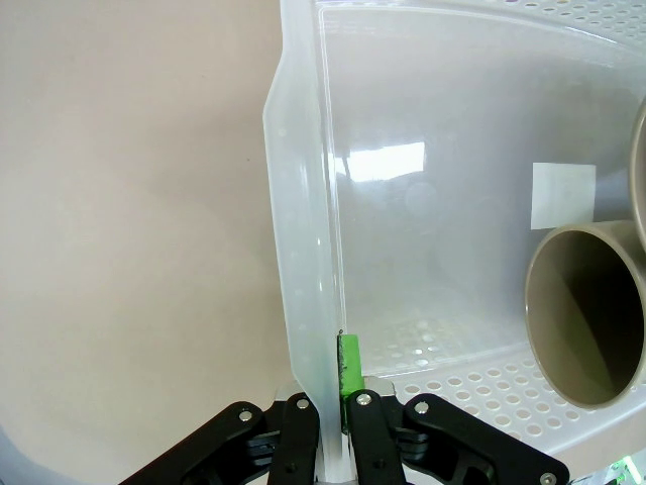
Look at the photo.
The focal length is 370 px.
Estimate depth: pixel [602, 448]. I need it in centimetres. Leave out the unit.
23

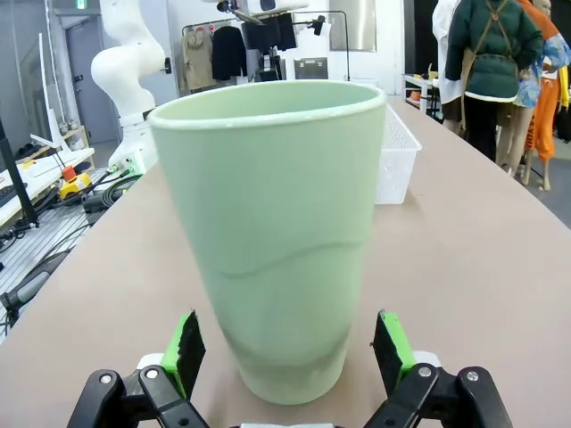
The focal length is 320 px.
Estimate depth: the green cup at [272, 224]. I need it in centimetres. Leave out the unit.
9

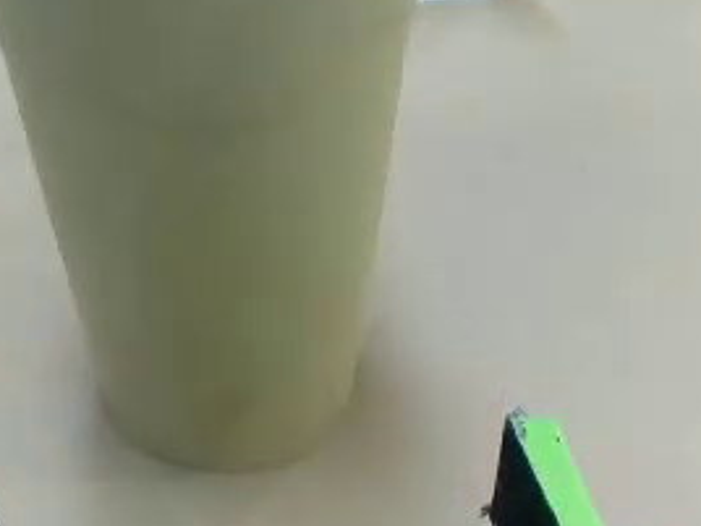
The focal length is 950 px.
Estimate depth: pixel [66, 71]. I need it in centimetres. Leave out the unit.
14

